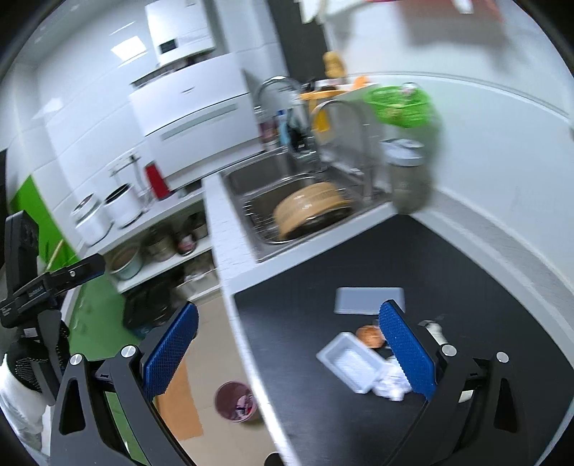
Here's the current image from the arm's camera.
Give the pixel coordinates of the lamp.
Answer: There isn't a lamp in this view.
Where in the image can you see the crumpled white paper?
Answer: [391, 382]
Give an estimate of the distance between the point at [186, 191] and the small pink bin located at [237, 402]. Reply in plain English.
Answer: It comes to 116.3 centimetres.
